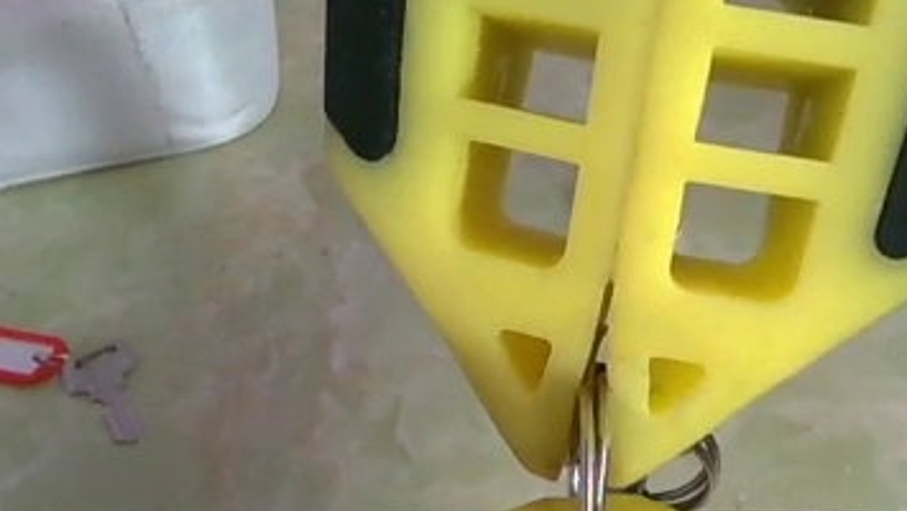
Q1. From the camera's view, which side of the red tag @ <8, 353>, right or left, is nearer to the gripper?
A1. right

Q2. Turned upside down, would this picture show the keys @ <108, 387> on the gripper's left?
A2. no

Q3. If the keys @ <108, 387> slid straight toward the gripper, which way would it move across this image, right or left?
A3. right

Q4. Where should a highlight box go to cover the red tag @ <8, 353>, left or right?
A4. left

